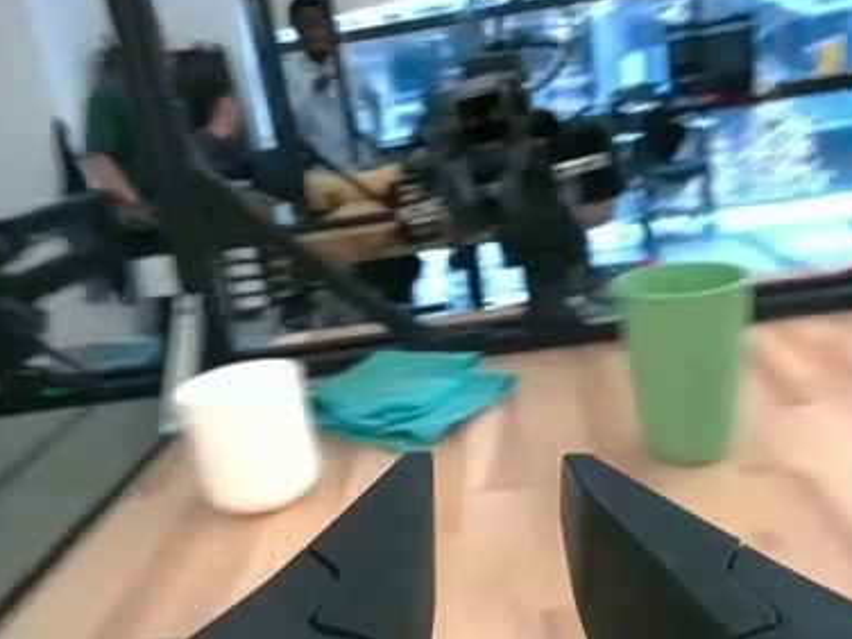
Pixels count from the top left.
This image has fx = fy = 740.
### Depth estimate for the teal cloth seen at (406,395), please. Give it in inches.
Around 26.3 in

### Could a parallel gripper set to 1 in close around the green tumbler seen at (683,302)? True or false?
False

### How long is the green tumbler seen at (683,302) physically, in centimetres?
Around 13.8 cm

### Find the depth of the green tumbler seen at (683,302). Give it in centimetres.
Around 45.2 cm

